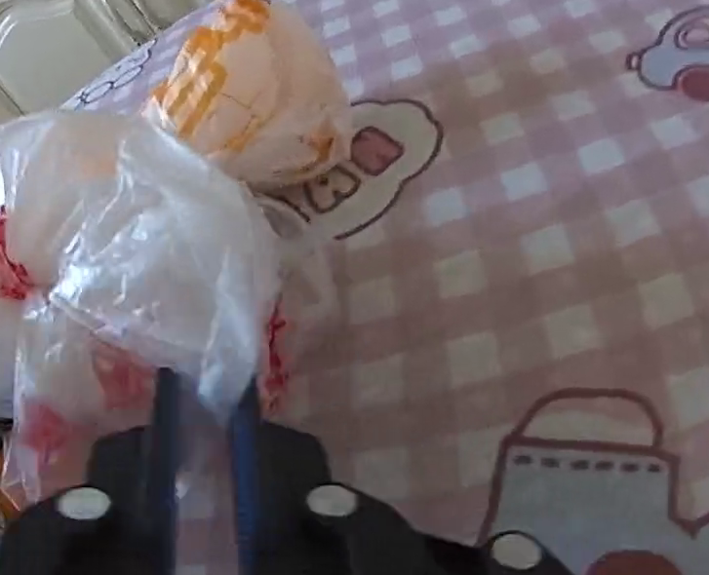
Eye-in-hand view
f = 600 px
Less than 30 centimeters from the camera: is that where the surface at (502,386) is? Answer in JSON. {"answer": true}
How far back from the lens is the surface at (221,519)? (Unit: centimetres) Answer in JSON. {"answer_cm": 13.7}
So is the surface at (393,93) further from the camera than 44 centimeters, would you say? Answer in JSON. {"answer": false}
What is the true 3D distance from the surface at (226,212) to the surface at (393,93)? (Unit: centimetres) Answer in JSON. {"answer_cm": 11.8}
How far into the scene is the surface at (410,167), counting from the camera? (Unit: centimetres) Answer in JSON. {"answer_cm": 18.6}
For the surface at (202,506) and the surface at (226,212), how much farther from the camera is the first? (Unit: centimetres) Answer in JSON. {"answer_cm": 2.9}
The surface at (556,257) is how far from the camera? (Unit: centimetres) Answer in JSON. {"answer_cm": 14.8}
